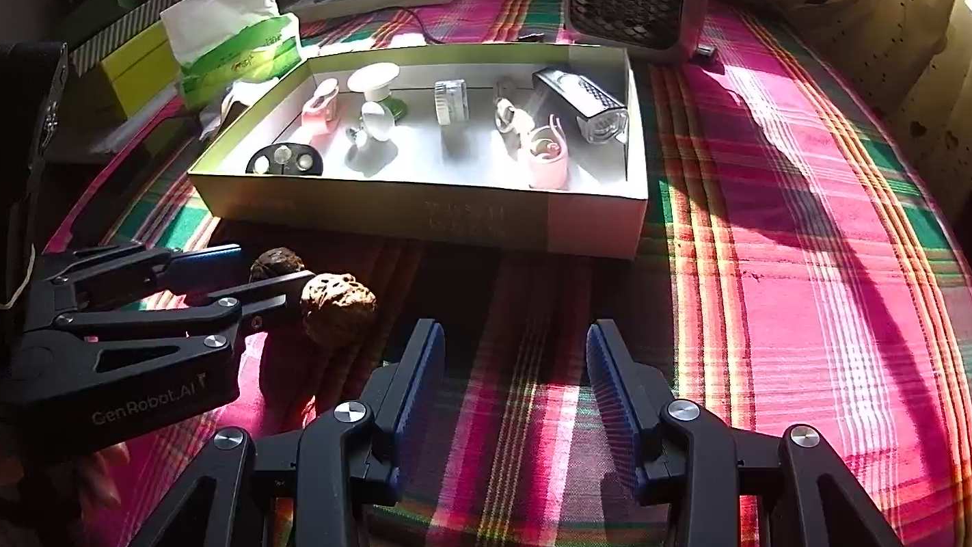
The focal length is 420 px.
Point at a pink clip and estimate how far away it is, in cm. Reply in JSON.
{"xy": [543, 150], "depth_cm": 21.8}
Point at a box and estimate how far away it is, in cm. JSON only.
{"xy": [437, 184], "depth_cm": 16.1}
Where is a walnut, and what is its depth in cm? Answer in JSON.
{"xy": [338, 304], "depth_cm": 14.1}
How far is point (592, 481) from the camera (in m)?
0.116
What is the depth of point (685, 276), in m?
0.169
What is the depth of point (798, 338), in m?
0.141
